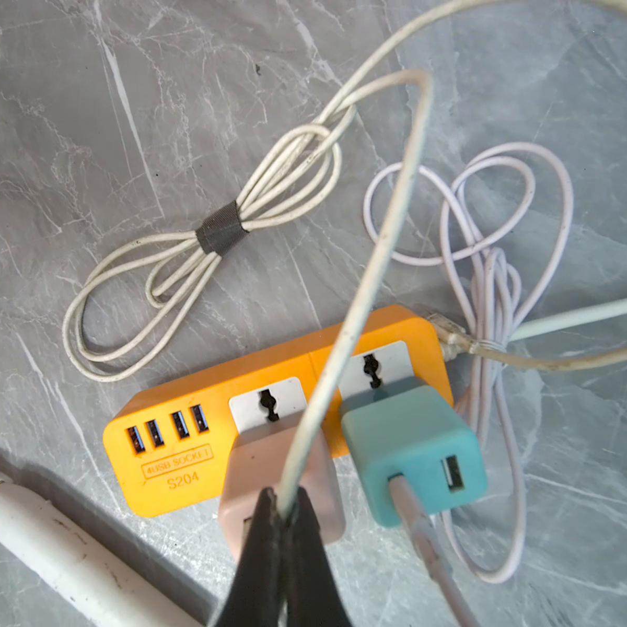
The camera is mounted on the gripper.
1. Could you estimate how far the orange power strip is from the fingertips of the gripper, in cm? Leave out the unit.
8.5
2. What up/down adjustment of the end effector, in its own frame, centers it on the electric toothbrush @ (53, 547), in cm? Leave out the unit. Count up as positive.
-9.6
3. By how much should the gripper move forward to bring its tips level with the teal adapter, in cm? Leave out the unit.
2.2
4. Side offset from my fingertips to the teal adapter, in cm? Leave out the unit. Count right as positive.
+4.2
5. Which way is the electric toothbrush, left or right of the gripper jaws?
left
